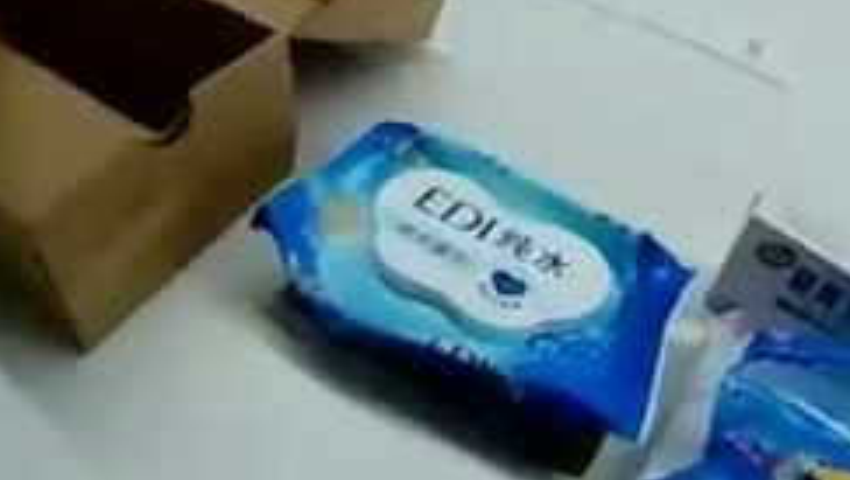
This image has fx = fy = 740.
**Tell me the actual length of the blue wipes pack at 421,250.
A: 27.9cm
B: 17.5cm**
B

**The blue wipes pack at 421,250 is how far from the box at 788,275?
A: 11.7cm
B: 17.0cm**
B

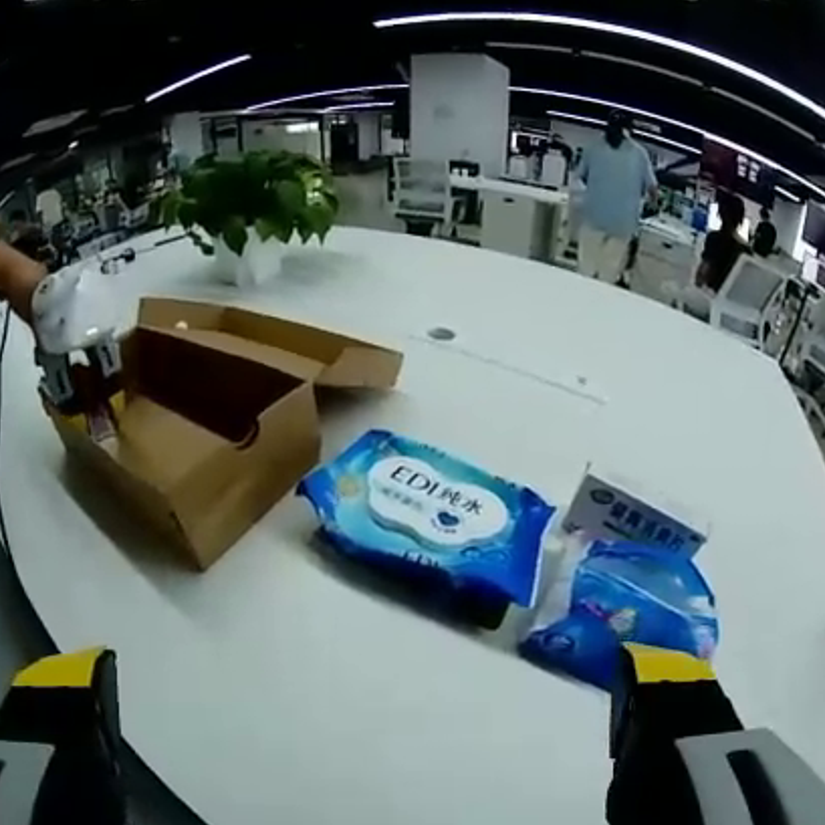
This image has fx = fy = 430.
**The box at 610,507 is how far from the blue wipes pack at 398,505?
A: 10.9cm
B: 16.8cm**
B

